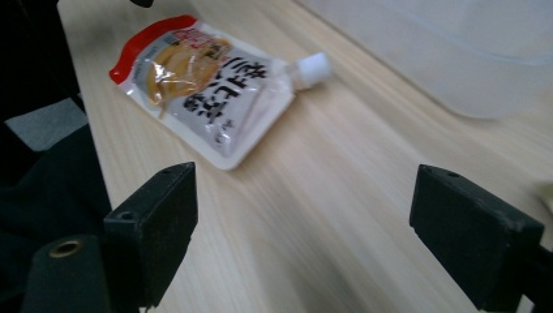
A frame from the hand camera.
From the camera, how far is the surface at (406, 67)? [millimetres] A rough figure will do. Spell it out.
One hundred seventy millimetres.
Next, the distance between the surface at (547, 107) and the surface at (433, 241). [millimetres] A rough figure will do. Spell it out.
One hundred thirty-four millimetres.
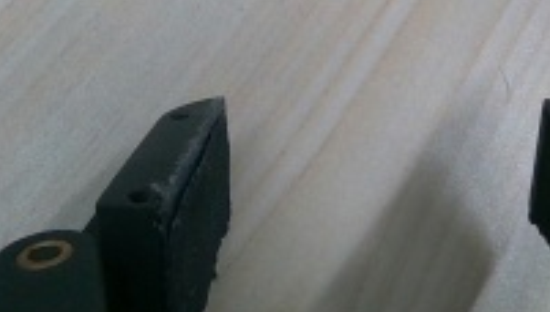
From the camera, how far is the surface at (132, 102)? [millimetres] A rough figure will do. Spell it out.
One hundred eighteen millimetres.
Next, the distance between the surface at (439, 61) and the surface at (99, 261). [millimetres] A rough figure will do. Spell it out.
Eighty-seven millimetres.
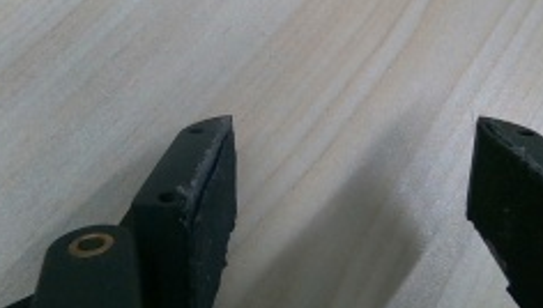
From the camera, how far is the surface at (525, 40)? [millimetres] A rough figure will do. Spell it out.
One hundred forty millimetres.
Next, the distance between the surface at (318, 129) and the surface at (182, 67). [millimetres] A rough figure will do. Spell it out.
Thirty-six millimetres.
